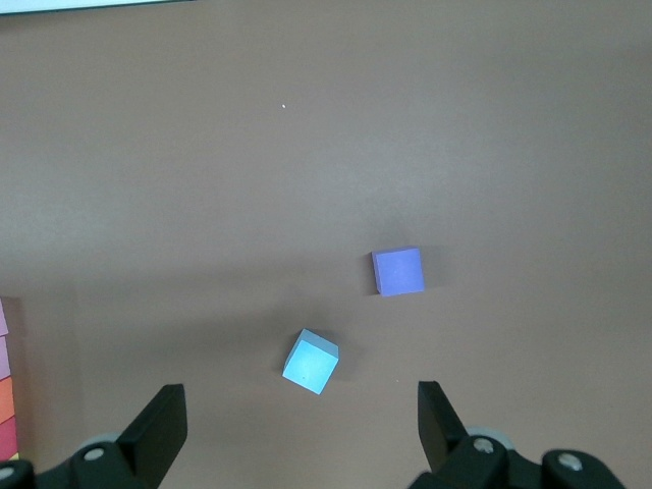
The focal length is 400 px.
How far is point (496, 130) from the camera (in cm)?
58.8
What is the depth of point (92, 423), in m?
0.615
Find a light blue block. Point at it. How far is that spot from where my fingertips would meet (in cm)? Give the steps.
Where the fingertips would meet: pixel (302, 389), depth: about 16.4 cm
Light blue block: pixel (313, 357), depth: about 55.1 cm
Ahead = object depth - fingertip depth = 55.1 - 16.4 = 38.7 cm
Right of the fingertips: about -1.1 cm
Down from the fingertips: about 9.5 cm
Total distance = sqrt(ahead^2 + right^2 + down^2) = sqrt(38.7^2 + (-1.1)^2 + 9.5^2) = 39.9 cm
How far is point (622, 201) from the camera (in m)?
0.595
